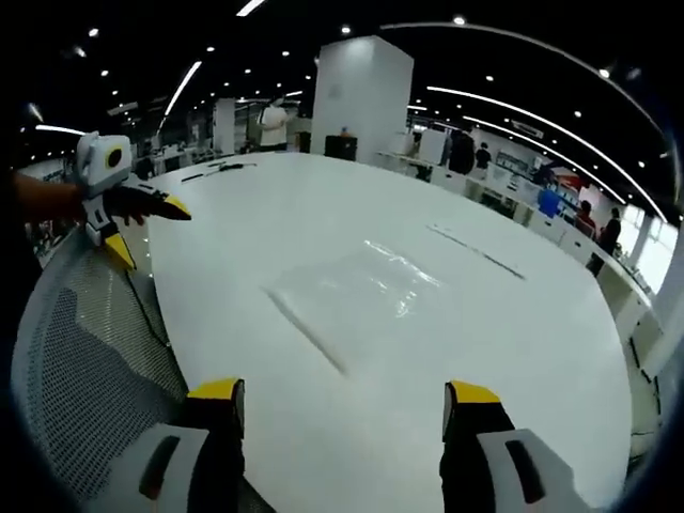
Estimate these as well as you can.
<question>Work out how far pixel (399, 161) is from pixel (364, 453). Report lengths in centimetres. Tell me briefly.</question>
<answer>~284.9 cm</answer>
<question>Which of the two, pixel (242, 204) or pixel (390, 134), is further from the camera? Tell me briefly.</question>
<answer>Pixel (390, 134) sits farther back.</answer>
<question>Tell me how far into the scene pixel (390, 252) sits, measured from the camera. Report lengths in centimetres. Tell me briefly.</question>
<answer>Close to 42.1 cm.</answer>
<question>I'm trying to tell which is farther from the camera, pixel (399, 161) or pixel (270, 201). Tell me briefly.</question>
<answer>It's pixel (399, 161).</answer>
